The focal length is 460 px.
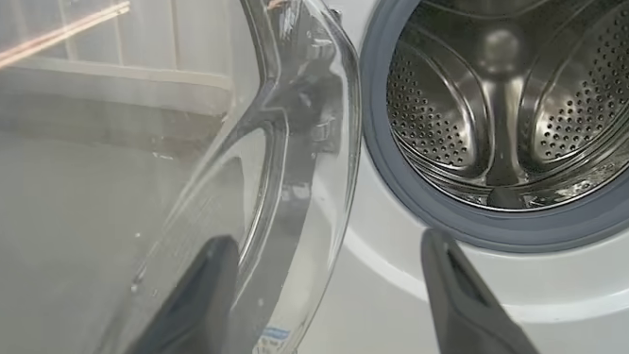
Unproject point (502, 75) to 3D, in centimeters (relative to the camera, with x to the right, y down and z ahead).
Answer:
(28.6, -15.4, 69.1)

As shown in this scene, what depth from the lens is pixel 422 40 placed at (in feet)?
2.226

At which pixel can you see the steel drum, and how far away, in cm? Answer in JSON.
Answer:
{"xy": [532, 69], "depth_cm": 67.6}

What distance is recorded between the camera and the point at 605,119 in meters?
0.686

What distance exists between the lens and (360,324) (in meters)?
0.546

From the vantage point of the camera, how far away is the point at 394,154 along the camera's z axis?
462mm

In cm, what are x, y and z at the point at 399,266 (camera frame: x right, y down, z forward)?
(9.4, 10.0, 51.7)

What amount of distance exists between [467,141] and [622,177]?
321 mm

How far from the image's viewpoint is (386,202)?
490 mm

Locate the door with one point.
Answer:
(21, 145)

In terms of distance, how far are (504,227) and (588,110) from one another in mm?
335

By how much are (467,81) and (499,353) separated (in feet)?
2.259

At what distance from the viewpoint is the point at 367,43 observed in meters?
0.418

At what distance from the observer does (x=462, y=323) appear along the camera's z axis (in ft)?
0.272

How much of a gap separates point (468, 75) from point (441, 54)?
5.6 centimetres

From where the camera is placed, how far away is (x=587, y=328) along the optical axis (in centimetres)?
47.1
